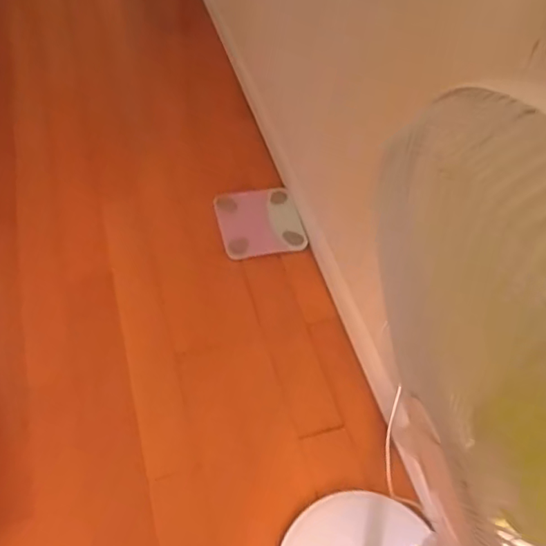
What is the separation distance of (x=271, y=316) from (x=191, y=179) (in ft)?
2.15

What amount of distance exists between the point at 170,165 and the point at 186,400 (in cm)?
96.8

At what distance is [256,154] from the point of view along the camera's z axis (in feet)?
6.55

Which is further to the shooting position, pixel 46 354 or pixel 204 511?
pixel 46 354

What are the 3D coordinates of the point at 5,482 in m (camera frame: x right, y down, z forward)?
(-0.610, 0.478, 1.250)

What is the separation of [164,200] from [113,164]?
0.33m

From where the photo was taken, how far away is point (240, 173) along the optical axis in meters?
1.92

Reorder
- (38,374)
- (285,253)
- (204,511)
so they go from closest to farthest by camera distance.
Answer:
(204,511), (38,374), (285,253)

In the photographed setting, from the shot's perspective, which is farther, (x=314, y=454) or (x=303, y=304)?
(x=303, y=304)

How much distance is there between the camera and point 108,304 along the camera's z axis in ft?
5.12

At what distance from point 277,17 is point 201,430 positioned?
1775 millimetres

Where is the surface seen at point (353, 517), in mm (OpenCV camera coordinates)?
(184, 557, 1246)

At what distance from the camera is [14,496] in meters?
1.23

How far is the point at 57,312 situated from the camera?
1571mm

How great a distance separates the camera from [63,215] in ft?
5.95

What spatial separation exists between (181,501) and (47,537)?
0.952ft

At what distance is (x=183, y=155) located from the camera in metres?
2.05

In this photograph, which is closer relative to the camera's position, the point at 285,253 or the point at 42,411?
the point at 42,411

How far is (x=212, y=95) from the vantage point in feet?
7.83

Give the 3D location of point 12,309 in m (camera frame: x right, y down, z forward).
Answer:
(-0.757, 0.105, 1.587)

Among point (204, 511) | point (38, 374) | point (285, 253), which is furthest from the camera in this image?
point (285, 253)

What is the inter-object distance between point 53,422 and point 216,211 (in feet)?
2.65

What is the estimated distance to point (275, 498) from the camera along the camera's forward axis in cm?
130.3
